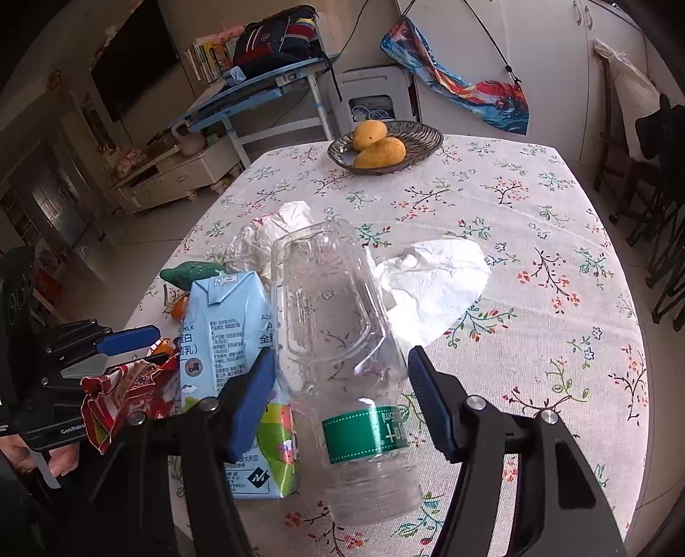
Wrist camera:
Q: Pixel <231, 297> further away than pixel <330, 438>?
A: yes
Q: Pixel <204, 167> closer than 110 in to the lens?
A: yes
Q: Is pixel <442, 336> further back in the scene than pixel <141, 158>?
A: no
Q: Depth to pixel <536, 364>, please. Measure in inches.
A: 4.8 in
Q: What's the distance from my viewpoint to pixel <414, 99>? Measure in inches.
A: 35.1 in
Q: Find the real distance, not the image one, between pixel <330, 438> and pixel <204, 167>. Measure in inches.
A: 63.5 in
